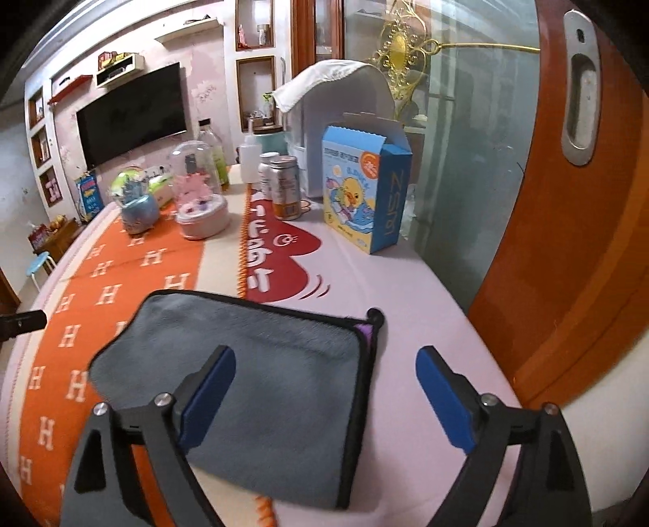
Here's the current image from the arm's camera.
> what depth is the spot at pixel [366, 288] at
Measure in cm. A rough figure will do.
32 centimeters
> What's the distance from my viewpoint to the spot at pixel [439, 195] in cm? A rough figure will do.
52 centimeters
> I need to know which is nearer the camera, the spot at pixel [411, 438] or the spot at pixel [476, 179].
the spot at pixel [411, 438]
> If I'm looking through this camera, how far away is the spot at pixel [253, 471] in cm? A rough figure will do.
14 centimeters
